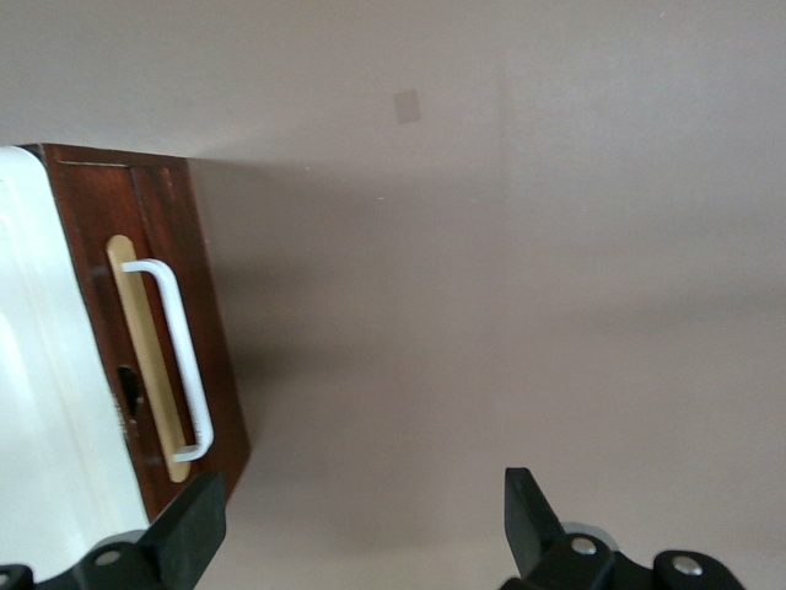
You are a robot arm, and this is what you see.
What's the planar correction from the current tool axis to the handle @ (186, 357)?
Move 17.0 centimetres to the left and 3.8 centimetres down.

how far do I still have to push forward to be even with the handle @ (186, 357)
Roughly 25.0 centimetres ahead of the tips.

